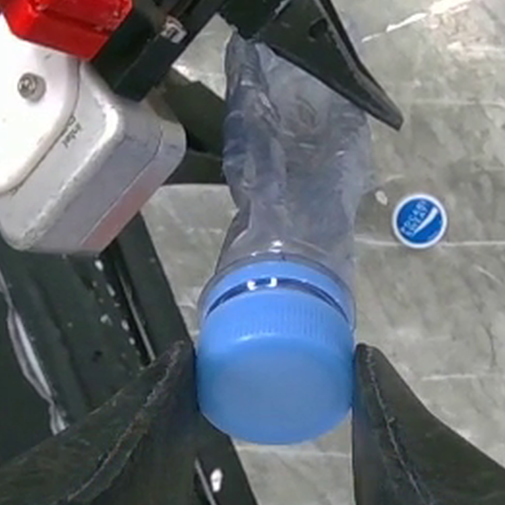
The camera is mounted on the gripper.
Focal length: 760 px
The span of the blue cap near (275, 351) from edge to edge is 29 millimetres.
